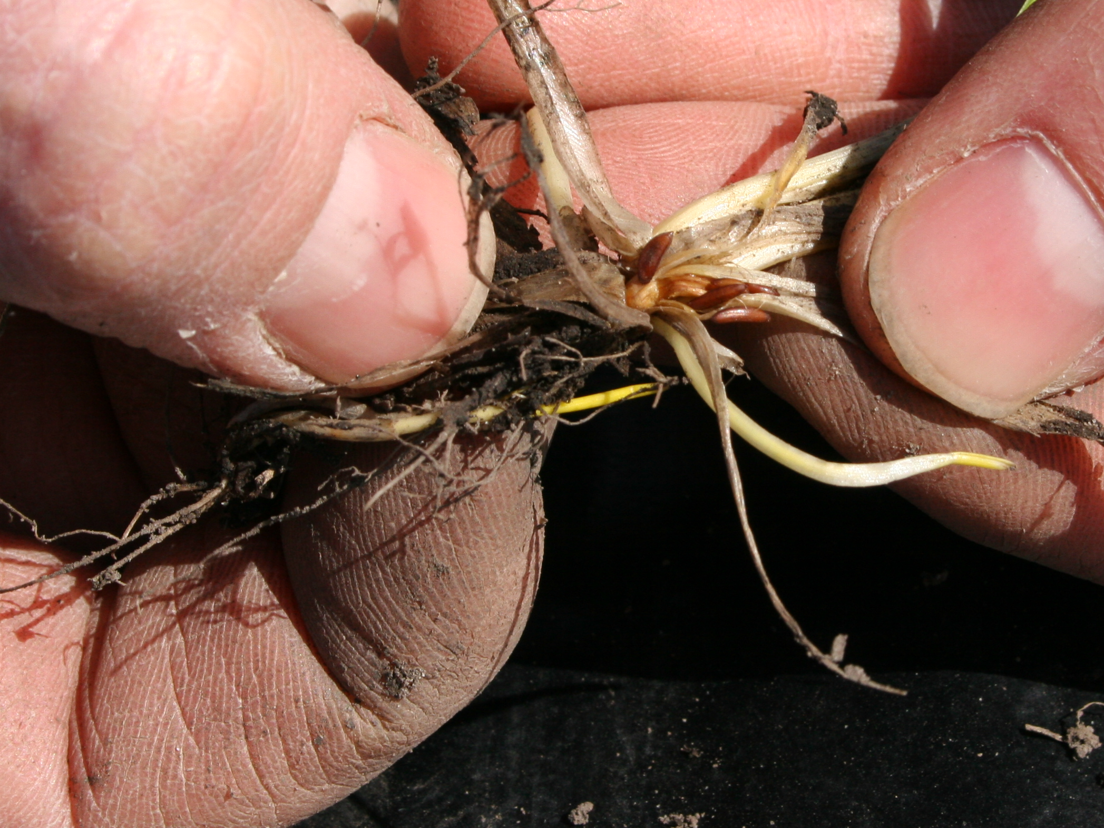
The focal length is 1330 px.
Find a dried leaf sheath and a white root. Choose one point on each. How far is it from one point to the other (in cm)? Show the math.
Dried leaf sheath: pixel (527, 40), depth ≈ 9.1 cm
White root: pixel (802, 455), depth ≈ 8.9 cm
Gap in the image plane ≈ 3.4 cm
Depth gap = 9.1 - 8.9 = 0.2 cm
Total distance = √(gap in the image plane² + depth gap²) = √(3.4² + 0.2²) = 3.4 cm
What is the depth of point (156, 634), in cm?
9.9
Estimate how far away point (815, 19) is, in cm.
11.5
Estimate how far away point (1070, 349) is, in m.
0.090
